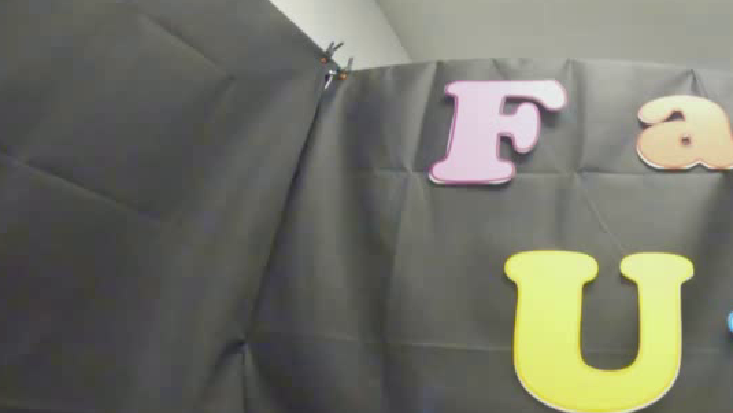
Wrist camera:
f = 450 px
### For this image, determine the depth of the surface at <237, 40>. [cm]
105.3

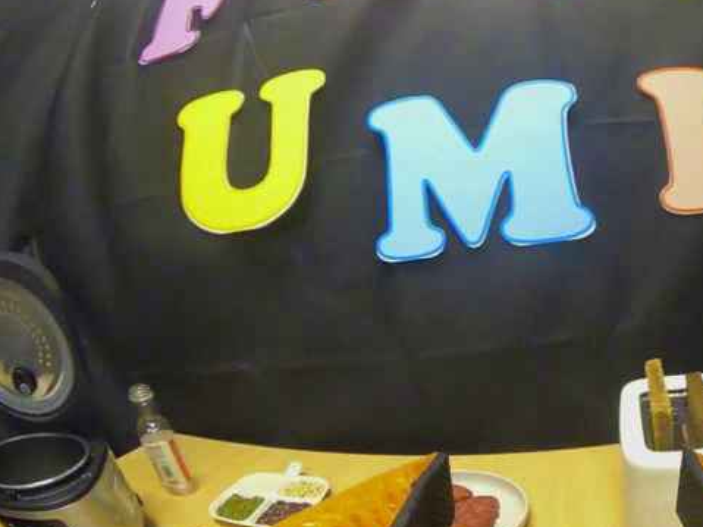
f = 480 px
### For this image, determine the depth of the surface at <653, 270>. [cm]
62.7

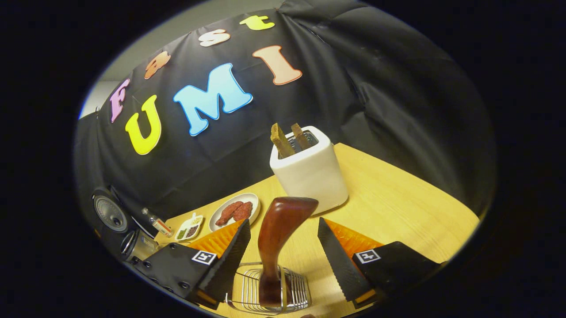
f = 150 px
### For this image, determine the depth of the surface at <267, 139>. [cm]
63.4

